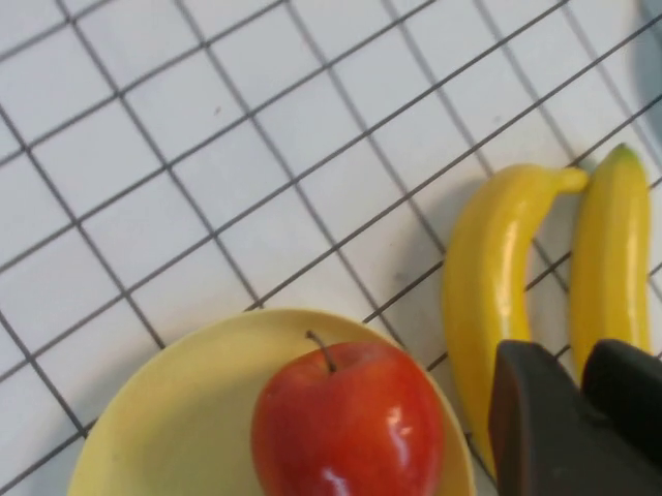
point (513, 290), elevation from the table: 1.9 inches
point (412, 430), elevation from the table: 3.2 inches
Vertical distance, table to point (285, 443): 3.0 inches
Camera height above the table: 12.8 inches
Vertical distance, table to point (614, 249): 1.7 inches
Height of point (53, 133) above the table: 0.0 inches
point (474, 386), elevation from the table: 1.6 inches
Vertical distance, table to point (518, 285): 1.8 inches
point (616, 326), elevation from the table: 1.8 inches
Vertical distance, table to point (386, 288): 0.0 inches
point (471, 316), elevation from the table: 1.8 inches
